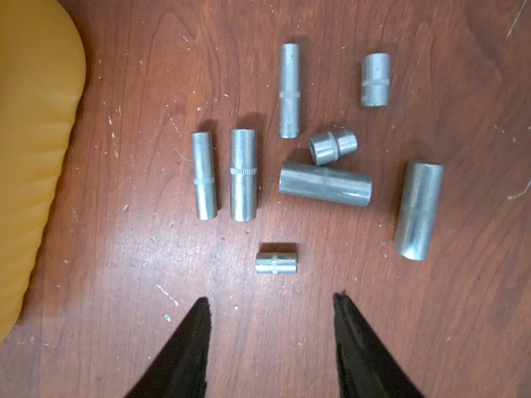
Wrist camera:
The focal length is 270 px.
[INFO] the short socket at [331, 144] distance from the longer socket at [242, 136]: 5 cm
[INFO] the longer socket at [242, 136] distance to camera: 14 cm
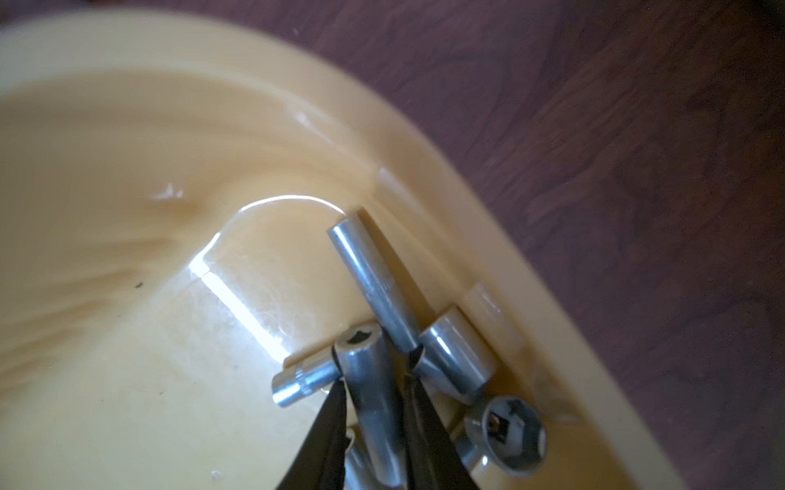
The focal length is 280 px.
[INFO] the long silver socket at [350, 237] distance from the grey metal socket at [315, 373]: 5 cm
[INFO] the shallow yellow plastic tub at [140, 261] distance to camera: 9 cm
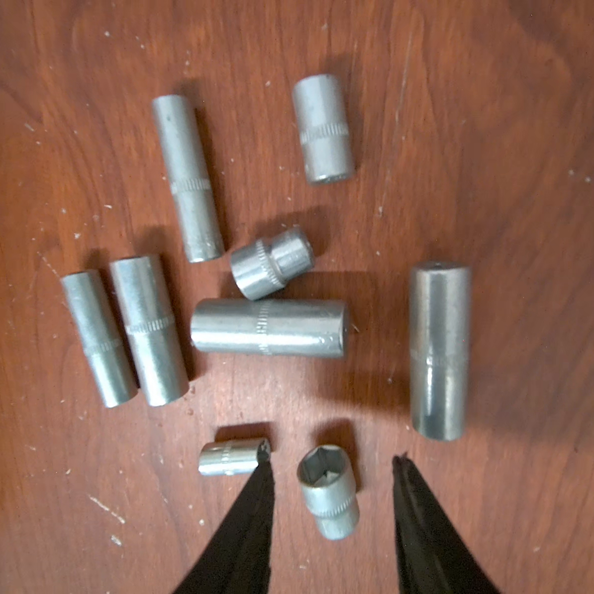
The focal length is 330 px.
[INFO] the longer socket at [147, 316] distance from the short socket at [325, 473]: 7 cm
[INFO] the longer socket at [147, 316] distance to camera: 11 cm
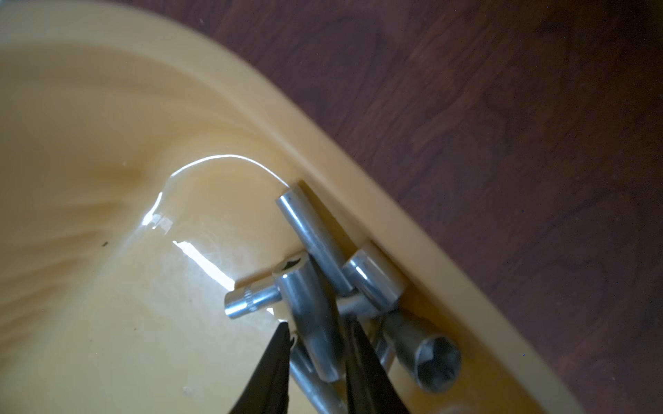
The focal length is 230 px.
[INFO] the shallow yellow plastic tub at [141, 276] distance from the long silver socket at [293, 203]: 8 cm
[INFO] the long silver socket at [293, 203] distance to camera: 9 cm
